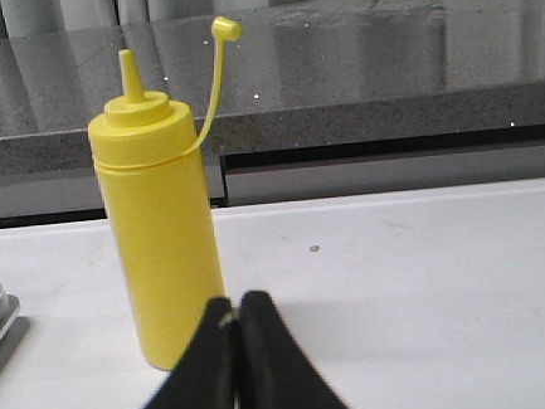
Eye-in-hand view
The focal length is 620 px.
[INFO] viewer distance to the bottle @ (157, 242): 35.7 cm
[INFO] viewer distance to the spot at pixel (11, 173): 58.8 cm
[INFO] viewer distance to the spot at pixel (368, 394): 37.4 cm
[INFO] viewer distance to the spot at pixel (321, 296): 46.4 cm
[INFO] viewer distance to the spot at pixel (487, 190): 57.7 cm
